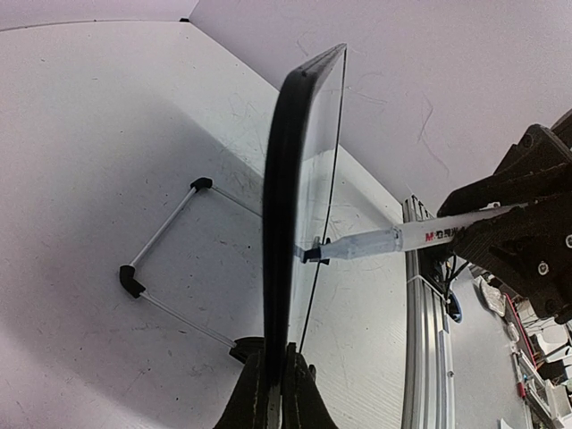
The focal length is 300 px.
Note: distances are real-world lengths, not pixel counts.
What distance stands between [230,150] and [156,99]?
12.3 cm

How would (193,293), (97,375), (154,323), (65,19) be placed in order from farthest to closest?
(65,19), (193,293), (154,323), (97,375)

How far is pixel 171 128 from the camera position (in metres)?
0.35

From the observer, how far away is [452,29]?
51.1 centimetres

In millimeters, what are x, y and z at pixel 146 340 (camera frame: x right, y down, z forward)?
(-91, 91, 184)

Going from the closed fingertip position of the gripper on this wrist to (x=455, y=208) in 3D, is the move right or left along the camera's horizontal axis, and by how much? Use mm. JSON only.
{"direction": "right", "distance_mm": 71}

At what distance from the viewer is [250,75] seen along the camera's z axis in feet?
2.07

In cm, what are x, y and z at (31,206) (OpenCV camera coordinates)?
(-19.0, -0.2, 18.1)

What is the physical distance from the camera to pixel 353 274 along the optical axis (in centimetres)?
38.8

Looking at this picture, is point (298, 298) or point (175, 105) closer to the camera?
point (298, 298)

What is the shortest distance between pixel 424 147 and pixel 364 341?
51.5 cm

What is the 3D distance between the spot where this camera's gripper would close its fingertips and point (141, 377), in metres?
0.13

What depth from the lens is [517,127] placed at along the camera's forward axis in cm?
55.1

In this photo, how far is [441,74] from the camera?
0.57 meters

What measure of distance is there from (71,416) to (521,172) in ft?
0.87

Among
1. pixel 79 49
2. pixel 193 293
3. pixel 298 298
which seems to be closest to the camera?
pixel 193 293

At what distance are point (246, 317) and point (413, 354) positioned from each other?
0.25 meters

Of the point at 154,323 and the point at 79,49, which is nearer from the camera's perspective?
the point at 154,323

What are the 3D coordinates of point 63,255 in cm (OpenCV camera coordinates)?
(-15.4, 3.3, 17.9)

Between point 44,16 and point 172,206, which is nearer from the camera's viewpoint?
point 172,206

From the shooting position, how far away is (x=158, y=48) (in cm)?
46.0

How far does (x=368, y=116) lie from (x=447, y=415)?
610mm

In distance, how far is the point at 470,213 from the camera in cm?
10.1

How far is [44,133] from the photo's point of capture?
0.732 feet

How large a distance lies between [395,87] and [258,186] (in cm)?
44.8

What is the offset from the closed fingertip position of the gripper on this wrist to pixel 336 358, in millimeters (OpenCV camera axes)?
(58, 98, 183)

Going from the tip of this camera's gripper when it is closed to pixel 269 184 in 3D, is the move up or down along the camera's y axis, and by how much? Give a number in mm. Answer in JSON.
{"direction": "up", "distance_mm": 56}
